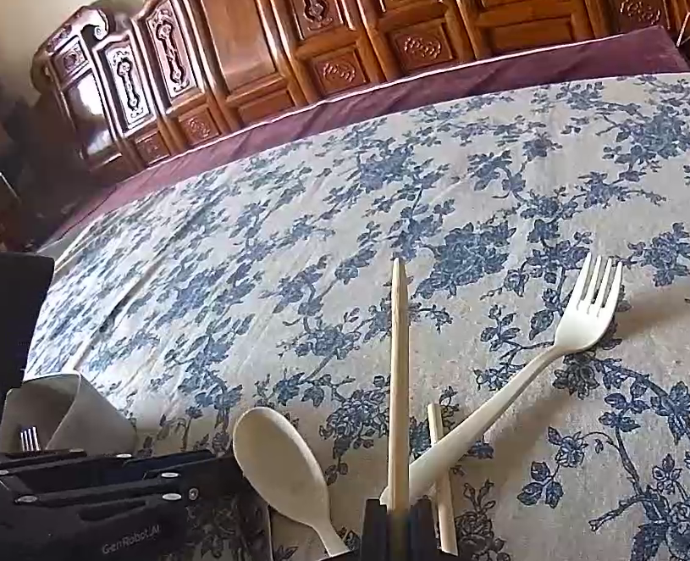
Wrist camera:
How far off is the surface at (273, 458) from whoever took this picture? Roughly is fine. 19 cm
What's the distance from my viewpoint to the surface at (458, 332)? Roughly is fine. 26 cm
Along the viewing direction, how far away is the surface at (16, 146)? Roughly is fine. 172 cm
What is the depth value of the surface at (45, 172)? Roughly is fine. 182 cm
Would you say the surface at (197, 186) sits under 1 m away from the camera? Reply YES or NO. YES
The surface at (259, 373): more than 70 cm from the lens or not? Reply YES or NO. NO
